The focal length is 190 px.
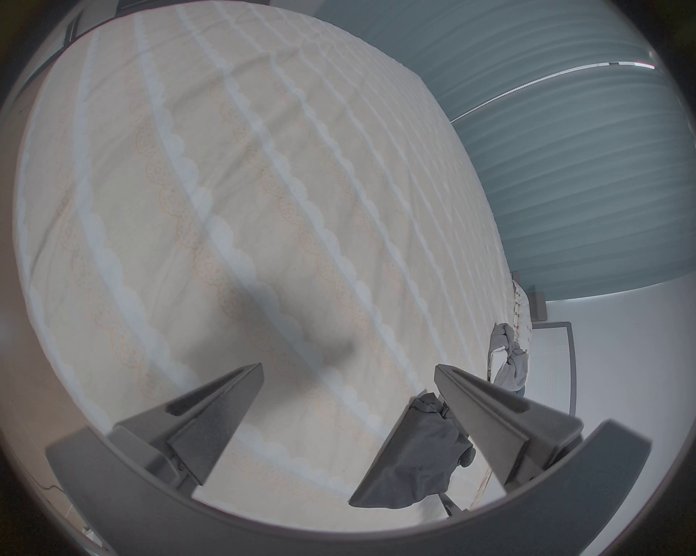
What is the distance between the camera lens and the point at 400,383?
0.204 m

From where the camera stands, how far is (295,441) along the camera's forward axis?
0.391 ft

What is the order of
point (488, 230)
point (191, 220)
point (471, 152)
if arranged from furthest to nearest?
point (471, 152), point (488, 230), point (191, 220)

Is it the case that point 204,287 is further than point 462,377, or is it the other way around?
point 204,287

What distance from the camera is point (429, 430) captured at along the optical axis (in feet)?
0.608

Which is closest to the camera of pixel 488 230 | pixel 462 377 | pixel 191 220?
pixel 462 377

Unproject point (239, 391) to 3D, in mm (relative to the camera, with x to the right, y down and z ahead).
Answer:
(-48, 50, 69)

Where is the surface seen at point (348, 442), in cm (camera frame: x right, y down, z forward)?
(0.1, 16.1, 14.9)

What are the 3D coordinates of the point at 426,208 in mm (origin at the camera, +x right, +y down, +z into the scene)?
(138, -122, 303)

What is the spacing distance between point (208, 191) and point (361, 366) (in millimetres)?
197

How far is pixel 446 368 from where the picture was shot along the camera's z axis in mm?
85

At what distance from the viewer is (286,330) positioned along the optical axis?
0.439 ft

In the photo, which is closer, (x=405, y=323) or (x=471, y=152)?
(x=405, y=323)

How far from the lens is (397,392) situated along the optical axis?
20.0cm

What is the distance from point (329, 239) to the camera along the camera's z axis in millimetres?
171

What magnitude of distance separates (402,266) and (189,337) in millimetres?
226

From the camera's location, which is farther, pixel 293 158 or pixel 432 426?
pixel 432 426

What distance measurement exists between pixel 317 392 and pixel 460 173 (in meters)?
0.766

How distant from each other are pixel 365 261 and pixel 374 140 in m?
0.196

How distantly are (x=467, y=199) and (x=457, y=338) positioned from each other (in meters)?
0.473

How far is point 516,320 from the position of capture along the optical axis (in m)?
0.908

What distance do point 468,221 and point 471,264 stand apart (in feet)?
0.473

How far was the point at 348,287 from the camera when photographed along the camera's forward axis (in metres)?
0.176
